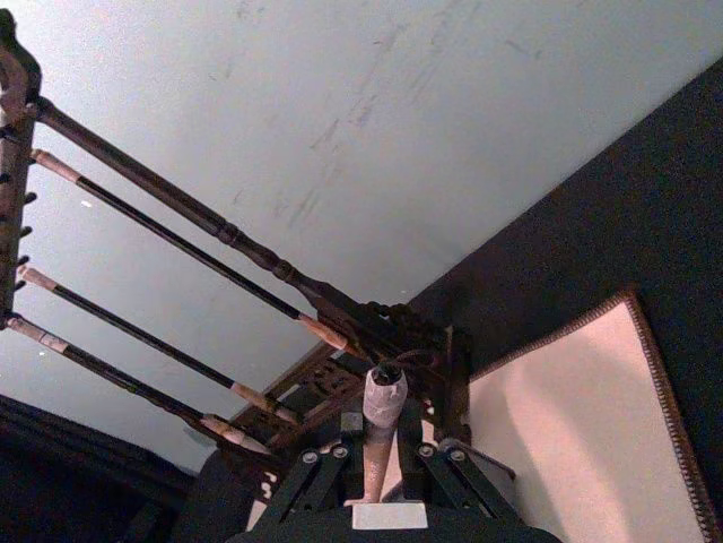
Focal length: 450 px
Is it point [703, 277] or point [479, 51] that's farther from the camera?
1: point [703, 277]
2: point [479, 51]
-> 2
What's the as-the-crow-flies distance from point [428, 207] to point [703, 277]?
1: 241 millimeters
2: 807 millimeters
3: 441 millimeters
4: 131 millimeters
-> 1
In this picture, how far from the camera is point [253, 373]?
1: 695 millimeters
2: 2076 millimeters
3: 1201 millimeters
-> 1
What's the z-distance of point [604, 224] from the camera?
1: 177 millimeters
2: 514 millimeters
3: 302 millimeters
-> 3
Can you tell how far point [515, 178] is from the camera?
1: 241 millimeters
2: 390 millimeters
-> 2
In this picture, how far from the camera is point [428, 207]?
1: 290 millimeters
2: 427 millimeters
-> 2
